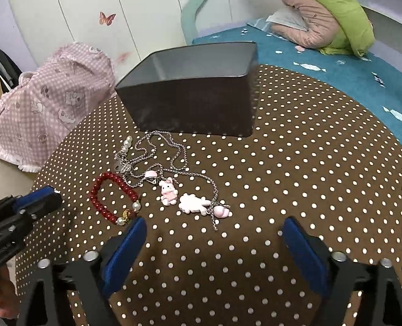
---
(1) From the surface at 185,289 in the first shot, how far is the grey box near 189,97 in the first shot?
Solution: 0.158 m
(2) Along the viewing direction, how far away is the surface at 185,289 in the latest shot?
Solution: 0.114 m
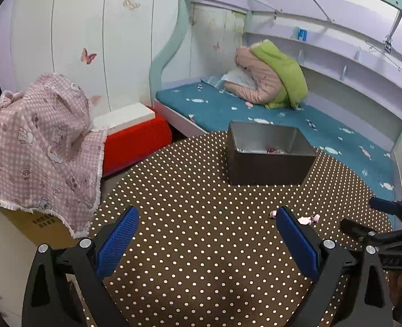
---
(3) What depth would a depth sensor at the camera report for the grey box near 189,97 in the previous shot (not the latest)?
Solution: 0.162 m
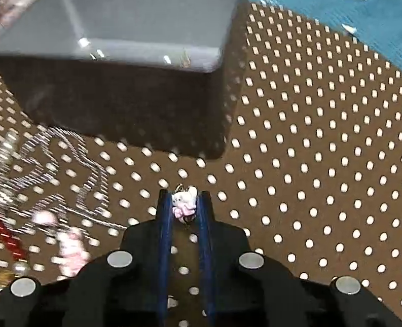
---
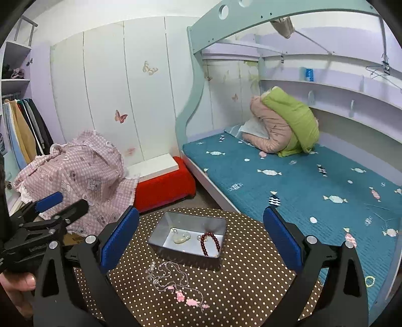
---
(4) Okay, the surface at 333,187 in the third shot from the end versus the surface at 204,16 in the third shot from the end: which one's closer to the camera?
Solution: The surface at 333,187 in the third shot from the end
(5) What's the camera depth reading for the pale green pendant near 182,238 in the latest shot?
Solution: 0.336 m
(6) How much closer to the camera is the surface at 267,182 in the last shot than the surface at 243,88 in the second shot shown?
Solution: 0.381 m
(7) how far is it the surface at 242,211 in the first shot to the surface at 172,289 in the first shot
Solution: 0.081 m
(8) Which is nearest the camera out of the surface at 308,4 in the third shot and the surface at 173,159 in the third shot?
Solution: The surface at 173,159 in the third shot
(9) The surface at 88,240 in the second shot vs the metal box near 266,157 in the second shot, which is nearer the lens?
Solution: The surface at 88,240 in the second shot
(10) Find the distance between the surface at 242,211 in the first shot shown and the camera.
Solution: 0.140 m
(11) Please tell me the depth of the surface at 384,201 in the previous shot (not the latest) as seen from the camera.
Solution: 0.154 m
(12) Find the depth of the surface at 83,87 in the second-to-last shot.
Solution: 0.148 m
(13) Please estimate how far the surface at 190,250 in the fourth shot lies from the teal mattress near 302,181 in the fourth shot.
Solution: 0.876 m
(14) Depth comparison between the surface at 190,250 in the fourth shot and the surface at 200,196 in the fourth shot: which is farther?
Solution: The surface at 200,196 in the fourth shot
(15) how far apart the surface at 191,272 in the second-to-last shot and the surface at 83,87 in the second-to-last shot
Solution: 0.107 m
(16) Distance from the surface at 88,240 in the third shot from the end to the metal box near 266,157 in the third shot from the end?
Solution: 0.234 m
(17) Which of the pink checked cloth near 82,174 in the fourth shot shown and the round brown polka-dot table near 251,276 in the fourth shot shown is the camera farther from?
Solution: The pink checked cloth
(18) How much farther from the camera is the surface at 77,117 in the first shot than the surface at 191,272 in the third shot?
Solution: 0.603 m
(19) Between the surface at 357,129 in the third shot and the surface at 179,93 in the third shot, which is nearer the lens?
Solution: The surface at 179,93 in the third shot
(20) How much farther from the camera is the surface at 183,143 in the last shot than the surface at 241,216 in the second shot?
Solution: 1.357 m
